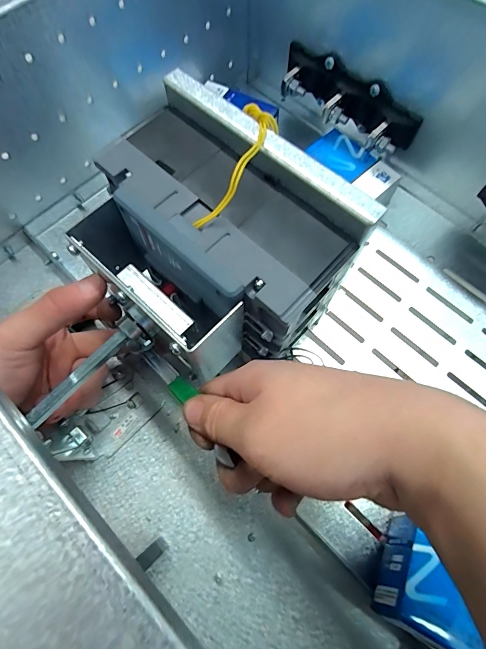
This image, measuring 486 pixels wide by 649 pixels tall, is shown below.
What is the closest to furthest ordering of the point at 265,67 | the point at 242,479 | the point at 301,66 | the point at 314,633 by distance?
the point at 242,479
the point at 314,633
the point at 301,66
the point at 265,67

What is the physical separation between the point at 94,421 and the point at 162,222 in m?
0.178

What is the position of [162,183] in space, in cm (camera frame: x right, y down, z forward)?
(-4.9, -8.5, 21.6)

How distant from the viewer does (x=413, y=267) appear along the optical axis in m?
0.349

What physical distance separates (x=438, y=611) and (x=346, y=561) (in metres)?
0.067

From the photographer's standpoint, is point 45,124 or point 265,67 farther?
point 265,67

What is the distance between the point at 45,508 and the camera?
0.128m

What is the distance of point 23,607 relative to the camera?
0.384ft

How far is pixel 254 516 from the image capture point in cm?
27.2

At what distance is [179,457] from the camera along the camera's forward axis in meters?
0.287

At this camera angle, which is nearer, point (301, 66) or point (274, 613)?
point (274, 613)

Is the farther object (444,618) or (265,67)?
(265,67)

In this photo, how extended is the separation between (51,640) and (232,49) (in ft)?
1.591

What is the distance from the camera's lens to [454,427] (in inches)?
4.98

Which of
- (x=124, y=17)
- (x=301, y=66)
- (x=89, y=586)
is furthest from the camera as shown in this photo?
(x=301, y=66)

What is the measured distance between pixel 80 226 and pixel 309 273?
0.140m

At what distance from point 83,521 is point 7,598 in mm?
31

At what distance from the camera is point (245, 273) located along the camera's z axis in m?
0.196

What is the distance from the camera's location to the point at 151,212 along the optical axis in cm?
21.1

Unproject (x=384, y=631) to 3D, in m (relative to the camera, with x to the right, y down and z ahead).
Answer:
(0.098, 0.212, 0.246)

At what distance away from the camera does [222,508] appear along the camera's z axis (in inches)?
10.77

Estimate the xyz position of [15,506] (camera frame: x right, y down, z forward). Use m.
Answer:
(-0.082, 0.065, 0.128)

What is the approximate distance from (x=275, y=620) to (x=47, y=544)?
0.201 m
